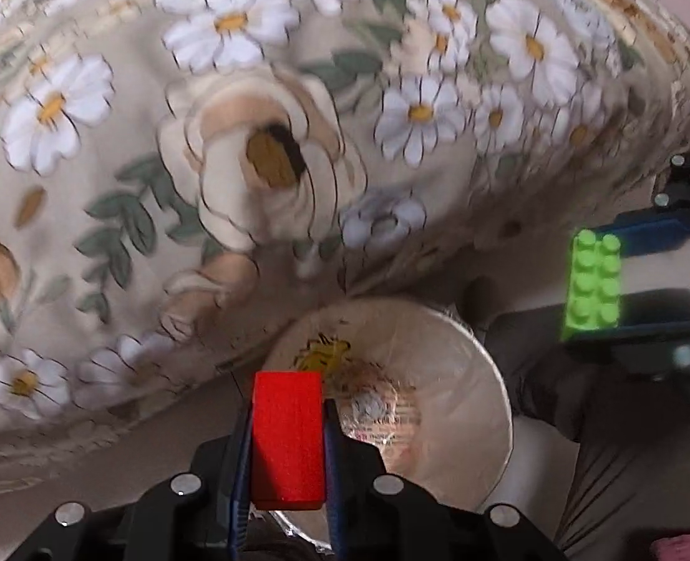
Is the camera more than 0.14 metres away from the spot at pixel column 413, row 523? no
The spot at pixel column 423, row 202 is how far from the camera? 20.2 centimetres
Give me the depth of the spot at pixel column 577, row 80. 19.6 centimetres
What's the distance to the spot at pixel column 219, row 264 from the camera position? 16.1 centimetres
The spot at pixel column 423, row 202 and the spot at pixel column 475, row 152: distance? 4.2 centimetres
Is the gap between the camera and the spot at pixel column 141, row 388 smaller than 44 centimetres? yes
